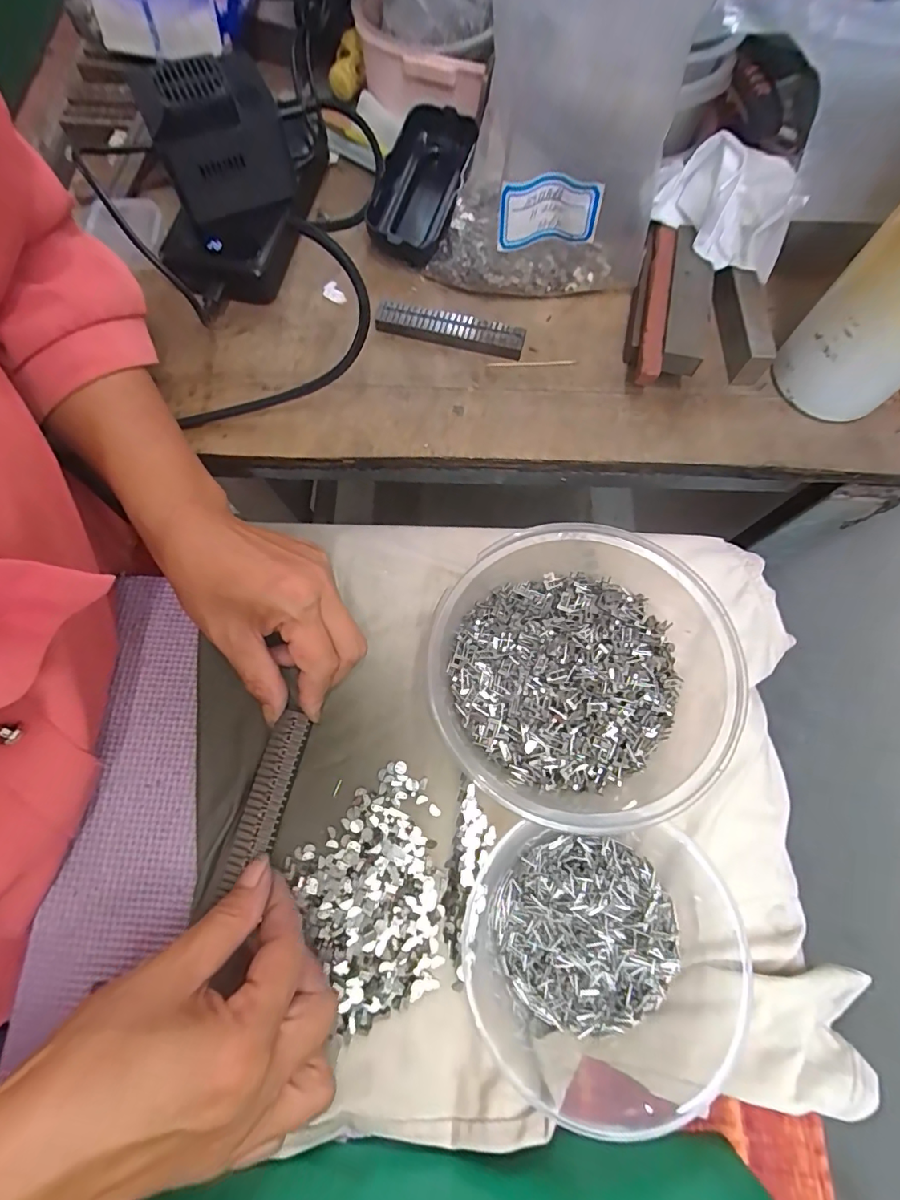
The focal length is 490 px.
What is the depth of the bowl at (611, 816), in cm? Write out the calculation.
Edges: (425, 677), (749, 679)
Actual span ≈ 16.5 cm
Span in pixels = √((749 − 425)² + (679 − 677)²) = 324 px
Depth = focal length × actual span / span in pixels = 490 × 16.5 / 324 = 25.0 cm
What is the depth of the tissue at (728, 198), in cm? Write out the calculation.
Edges: (659, 169), (786, 233)
Actual span ≈ 8.8 cm
Span in pixels = √((786 − 659)² + (233 − 169)²) = 142 px
Depth = focal length × actual span / span in pixels = 490 × 8.8 / 142 = 30.4 cm
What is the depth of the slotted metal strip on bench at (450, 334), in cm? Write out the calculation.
Edges: (376, 312), (523, 345)
Actual span ≈ 10.0 cm
Span in pixels = √((523 − 376)² + (345 − 312)²) = 151 px
Depth = focal length × actual span / span in pixels = 490 × 10.0 / 151 = 32.5 cm
